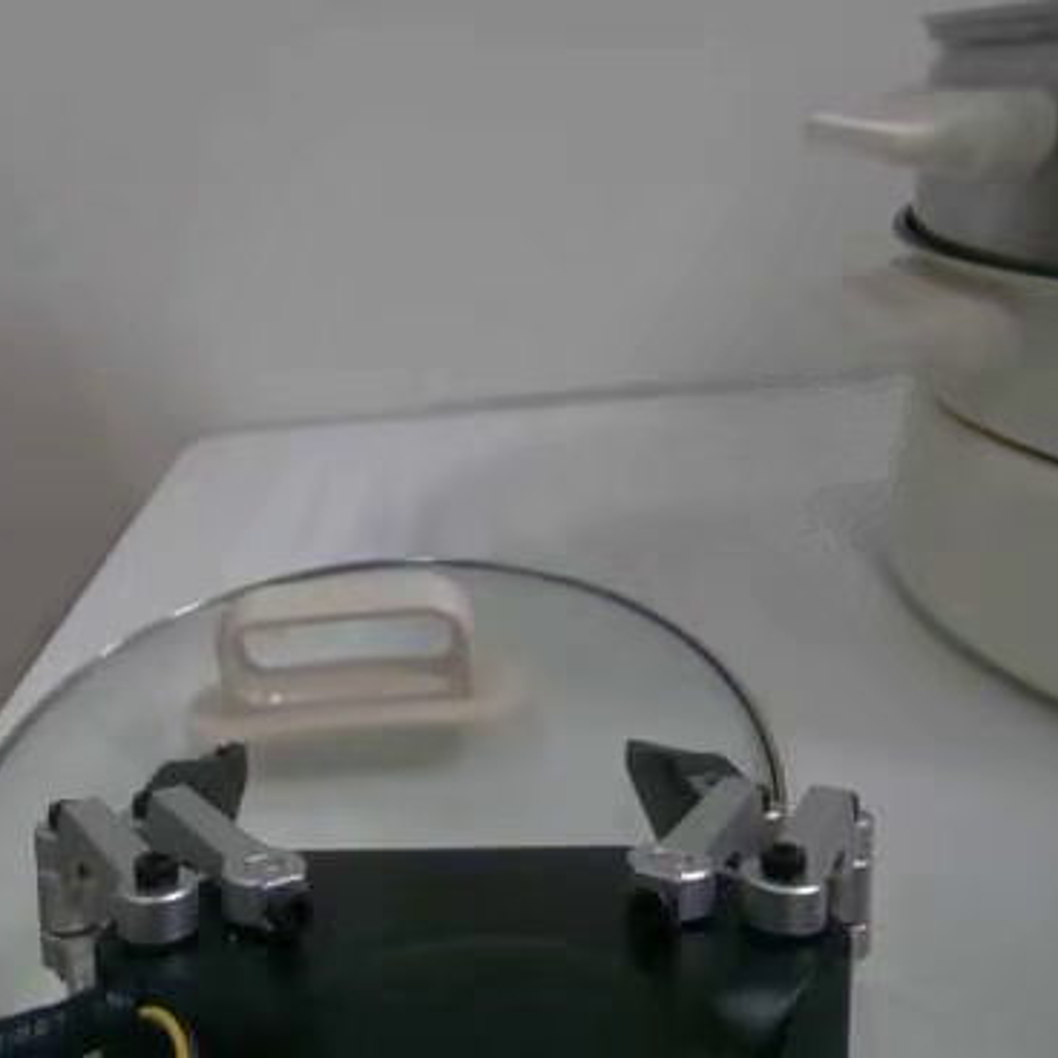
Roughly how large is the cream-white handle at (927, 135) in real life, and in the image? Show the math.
True size ≈ 8.0 cm
Opposite edges: (809, 135), (1056, 135)
Size in pixels = 1056 - 809 = 247 px
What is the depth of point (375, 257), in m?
0.63
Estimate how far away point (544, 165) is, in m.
0.60
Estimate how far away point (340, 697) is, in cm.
32.7
